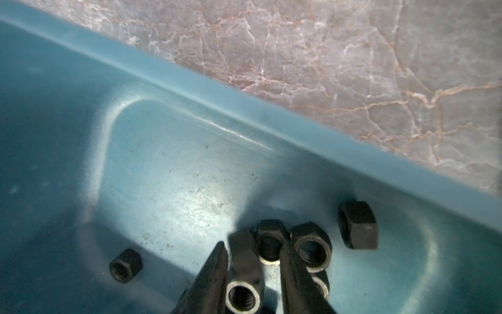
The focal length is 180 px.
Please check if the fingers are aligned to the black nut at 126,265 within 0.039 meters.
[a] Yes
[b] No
[b]
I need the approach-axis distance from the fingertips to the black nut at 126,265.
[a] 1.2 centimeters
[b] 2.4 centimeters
[a]
